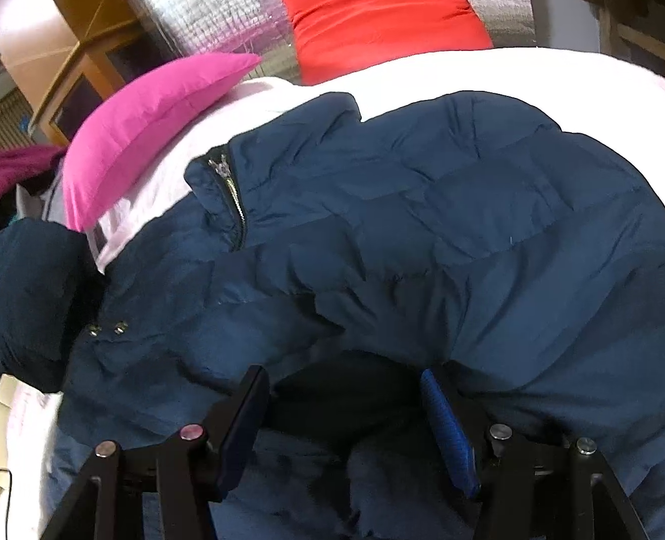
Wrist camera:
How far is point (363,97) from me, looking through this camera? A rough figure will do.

About 37cm from the camera.

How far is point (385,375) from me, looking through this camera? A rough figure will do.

About 11cm from the camera.

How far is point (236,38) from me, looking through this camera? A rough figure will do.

About 66cm from the camera.

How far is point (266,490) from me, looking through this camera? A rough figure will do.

About 9cm from the camera.

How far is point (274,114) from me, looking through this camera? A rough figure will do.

About 43cm from the camera.

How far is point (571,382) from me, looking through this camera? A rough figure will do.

About 8cm from the camera.

